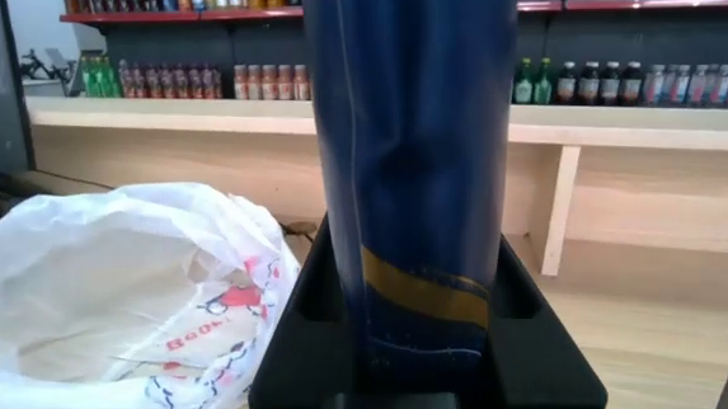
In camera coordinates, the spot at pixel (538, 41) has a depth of 72.0 inches.
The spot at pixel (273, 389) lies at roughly 2.6 inches from the camera.
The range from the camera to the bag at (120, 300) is 18.0 inches.
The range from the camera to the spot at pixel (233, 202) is 18.8 inches.
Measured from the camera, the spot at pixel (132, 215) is 17.3 inches away.
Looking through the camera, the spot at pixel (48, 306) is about 16.3 inches away.
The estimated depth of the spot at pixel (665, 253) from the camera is 20.6 inches.
